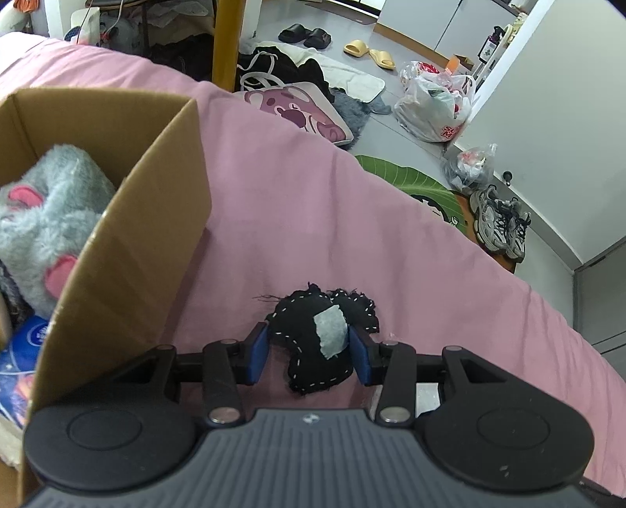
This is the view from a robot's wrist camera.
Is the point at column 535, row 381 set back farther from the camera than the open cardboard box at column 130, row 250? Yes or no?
yes
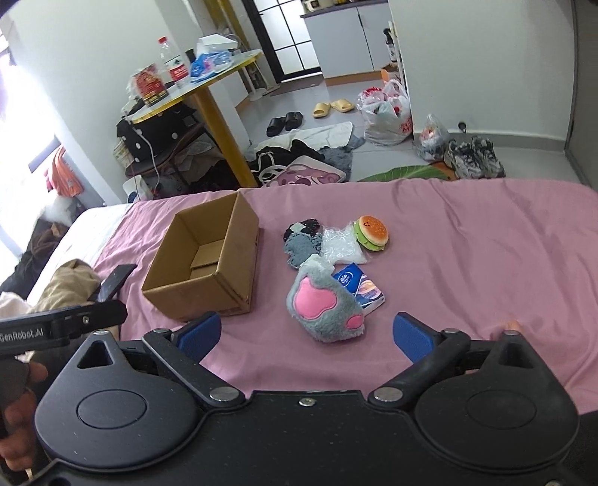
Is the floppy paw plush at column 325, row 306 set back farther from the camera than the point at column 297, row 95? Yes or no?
no
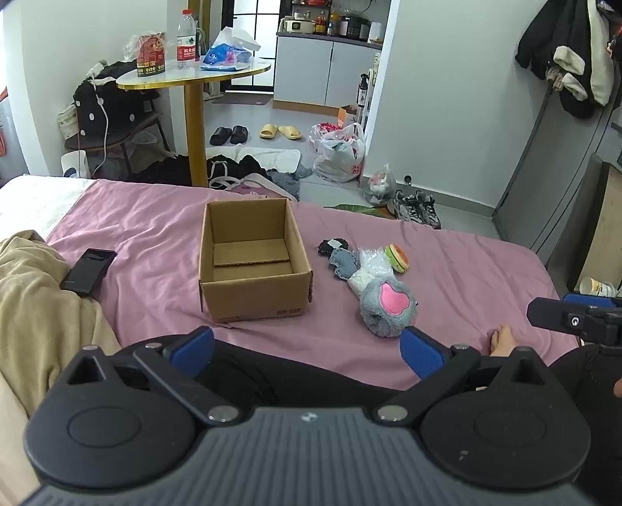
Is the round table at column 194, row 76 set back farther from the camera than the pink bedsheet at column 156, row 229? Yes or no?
yes
